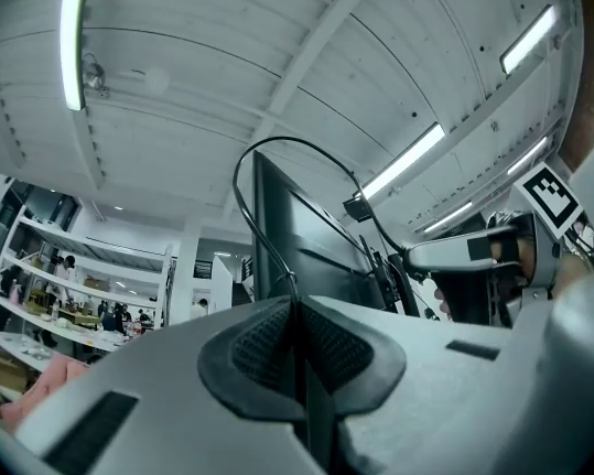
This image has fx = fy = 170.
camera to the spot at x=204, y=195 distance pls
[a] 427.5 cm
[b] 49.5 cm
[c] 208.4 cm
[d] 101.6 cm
c
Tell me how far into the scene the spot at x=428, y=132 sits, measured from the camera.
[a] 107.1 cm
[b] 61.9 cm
a
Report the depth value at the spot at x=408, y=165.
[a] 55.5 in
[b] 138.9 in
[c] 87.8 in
a
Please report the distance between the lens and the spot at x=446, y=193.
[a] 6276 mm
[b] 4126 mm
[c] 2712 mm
c
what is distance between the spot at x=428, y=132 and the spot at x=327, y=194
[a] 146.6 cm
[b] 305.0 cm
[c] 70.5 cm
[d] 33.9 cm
a
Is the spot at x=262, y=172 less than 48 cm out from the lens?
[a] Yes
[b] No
a
